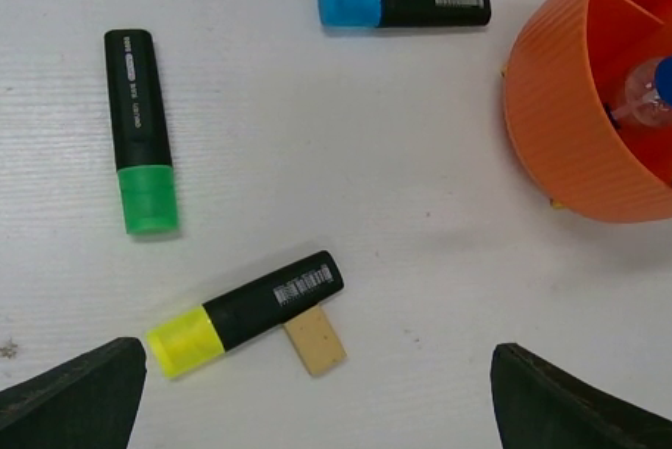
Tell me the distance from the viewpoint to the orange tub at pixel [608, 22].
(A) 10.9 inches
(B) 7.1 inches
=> A
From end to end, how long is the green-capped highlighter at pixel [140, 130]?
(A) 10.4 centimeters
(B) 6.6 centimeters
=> A
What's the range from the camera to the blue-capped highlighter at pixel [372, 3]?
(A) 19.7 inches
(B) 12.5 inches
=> B
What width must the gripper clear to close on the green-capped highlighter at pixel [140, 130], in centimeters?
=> 2.6 centimeters
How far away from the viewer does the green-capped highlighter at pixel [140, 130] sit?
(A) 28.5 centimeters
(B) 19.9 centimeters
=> A
